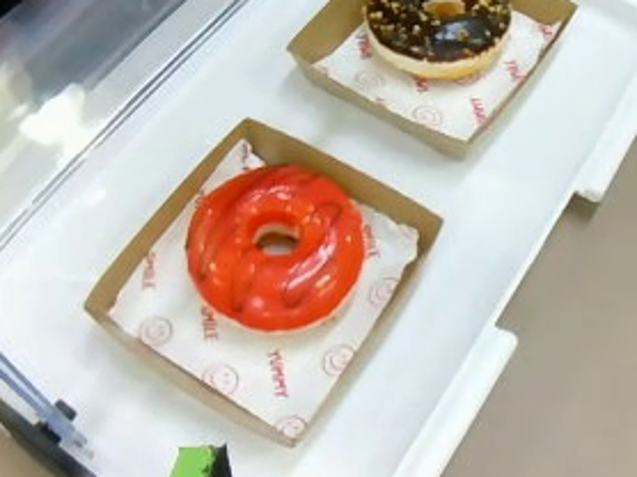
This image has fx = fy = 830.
### Please give distance of the spot at pixel (363, 200) from the spot at pixel (631, 209).
[A] 162mm
[B] 335mm
[A] 162mm

### Please give distance of the spot at pixel (509, 141) from the spot at pixel (603, 386).
[A] 98mm
[B] 161mm
[C] 59mm
[B] 161mm

### Please give distance of the spot at pixel (360, 352) from the spot at pixel (76, 51).
[A] 20mm
[B] 204mm
[C] 44mm
[D] 95mm
[B] 204mm

### Which lies at the greater depth: the spot at pixel (76, 51) or the spot at pixel (603, 386)?
[A] the spot at pixel (76, 51)
[B] the spot at pixel (603, 386)
[B] the spot at pixel (603, 386)

### Who is nearer to the camera, the spot at pixel (509, 141) or the spot at pixel (360, 352)?
[A] the spot at pixel (509, 141)
[B] the spot at pixel (360, 352)
[B] the spot at pixel (360, 352)

### I want to know how far the spot at pixel (363, 200) is from the camera.
[A] 266mm
[B] 456mm
[B] 456mm

### How far away from the viewer does the spot at pixel (152, 44) sit?
[A] 307mm
[B] 445mm
[A] 307mm

### How far from the camera would you say the spot at pixel (631, 209) is?
[A] 961mm
[B] 467mm
[B] 467mm

